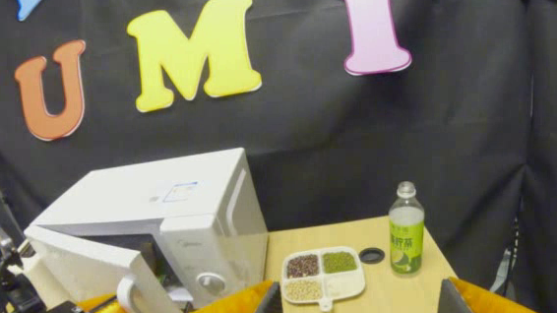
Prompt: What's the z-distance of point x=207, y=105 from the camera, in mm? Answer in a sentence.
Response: The camera is separated from point x=207, y=105 by 797 mm.

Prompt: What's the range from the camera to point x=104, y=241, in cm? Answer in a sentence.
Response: The distance between the lens and point x=104, y=241 is 45 cm.

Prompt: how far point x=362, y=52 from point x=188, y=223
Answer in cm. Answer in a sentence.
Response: distance from point x=362, y=52 to point x=188, y=223 is roughly 59 cm

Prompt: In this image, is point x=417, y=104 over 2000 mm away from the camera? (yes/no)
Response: no

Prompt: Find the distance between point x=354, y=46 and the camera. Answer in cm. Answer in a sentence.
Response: Point x=354, y=46 is at a depth of 71 cm.

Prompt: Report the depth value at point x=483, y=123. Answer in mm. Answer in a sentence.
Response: The depth of point x=483, y=123 is 712 mm.

